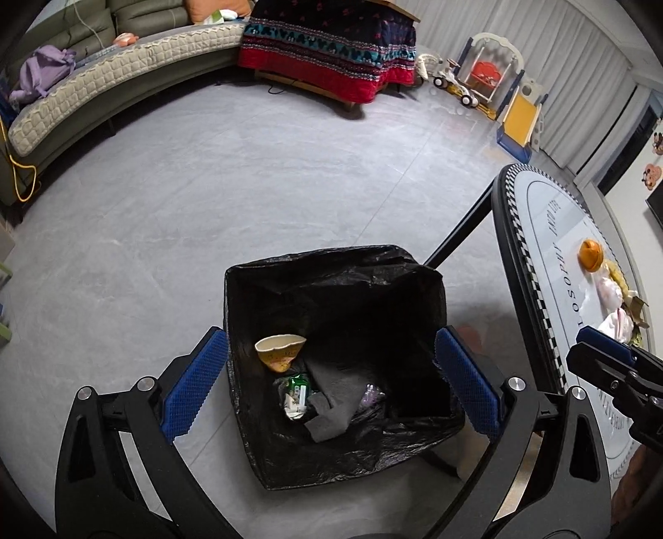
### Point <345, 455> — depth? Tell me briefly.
Close to 302 millimeters.

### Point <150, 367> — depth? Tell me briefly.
Close to 441 millimeters.

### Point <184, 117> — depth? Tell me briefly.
Close to 945 millimeters.

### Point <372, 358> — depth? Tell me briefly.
Close to 521 millimeters.

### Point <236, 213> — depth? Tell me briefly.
Close to 715 millimeters.

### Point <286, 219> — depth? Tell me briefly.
Close to 745 millimeters.

